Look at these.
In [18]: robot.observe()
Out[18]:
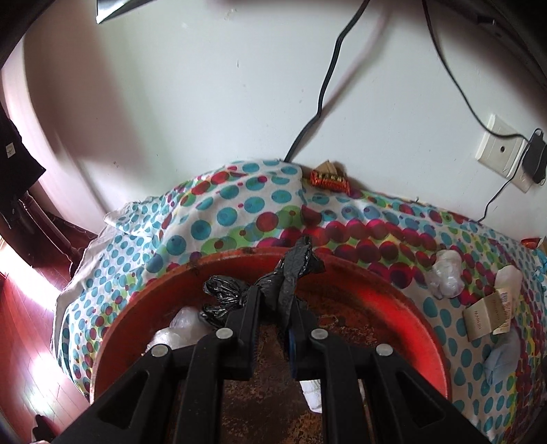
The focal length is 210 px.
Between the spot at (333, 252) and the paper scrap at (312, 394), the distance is 15.6 cm.
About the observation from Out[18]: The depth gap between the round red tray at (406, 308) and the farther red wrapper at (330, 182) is 14.7 cm.
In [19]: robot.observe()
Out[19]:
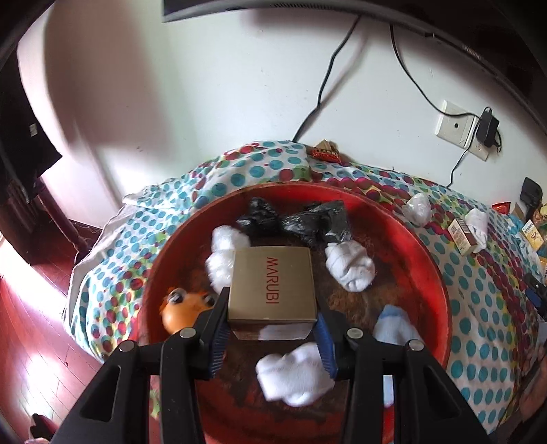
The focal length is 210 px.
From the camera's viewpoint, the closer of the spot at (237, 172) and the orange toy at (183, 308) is the orange toy at (183, 308).
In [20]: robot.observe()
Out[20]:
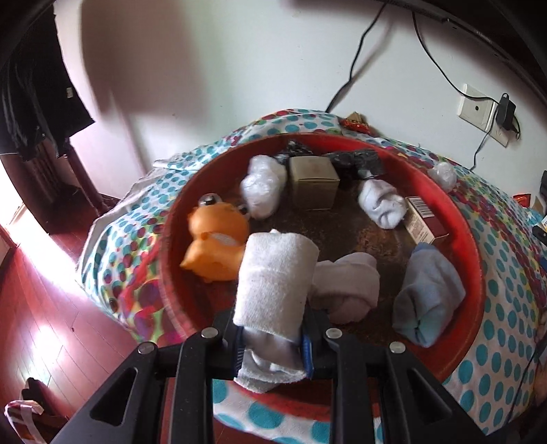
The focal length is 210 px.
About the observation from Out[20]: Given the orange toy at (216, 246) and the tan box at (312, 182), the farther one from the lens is the tan box.
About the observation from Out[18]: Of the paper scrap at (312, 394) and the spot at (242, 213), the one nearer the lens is the paper scrap at (312, 394).
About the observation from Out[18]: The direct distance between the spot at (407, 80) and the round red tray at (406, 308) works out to 25.7 cm.
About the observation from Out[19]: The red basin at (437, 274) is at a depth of 18.8 cm.
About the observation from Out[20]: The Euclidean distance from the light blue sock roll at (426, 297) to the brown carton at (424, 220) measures 10.1 cm.
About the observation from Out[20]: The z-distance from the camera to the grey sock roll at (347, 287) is 12.2 cm.
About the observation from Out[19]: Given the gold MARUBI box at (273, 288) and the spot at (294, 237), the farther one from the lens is the spot at (294, 237).
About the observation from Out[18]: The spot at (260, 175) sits 28.7 cm from the camera.
